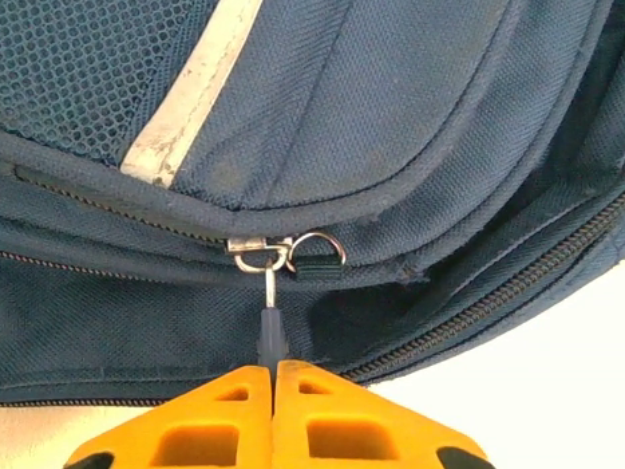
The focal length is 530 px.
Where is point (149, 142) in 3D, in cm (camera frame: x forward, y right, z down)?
(9.2, -3.0, -1.7)

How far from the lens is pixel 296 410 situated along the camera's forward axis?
0.075 metres

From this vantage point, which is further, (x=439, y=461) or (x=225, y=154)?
(x=225, y=154)

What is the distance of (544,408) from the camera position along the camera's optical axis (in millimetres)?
185

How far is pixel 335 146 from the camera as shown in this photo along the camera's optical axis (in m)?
0.112

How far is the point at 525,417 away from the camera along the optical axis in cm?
18.3

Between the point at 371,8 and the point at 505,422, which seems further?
the point at 505,422

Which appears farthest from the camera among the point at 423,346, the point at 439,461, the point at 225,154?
the point at 423,346

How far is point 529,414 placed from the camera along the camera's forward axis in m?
0.184

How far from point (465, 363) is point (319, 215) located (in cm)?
10.0

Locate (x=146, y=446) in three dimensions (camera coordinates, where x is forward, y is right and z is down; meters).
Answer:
(0.066, -0.021, 0.026)

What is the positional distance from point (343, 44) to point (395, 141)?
0.024 meters

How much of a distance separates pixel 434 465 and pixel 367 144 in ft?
0.227

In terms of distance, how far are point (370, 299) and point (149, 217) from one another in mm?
77

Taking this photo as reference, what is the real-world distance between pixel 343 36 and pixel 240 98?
1.22 inches

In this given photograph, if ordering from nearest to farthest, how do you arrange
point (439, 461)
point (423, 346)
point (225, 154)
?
point (439, 461), point (225, 154), point (423, 346)

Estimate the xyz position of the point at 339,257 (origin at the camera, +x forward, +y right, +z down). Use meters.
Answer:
(0.122, 0.006, 0.005)

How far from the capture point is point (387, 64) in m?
0.120

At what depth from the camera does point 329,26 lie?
11.1 cm

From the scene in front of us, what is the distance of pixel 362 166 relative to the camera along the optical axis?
11.3 cm

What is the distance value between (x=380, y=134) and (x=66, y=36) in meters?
0.067

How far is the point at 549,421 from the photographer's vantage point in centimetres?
18.4

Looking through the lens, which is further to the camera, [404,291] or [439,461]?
[404,291]
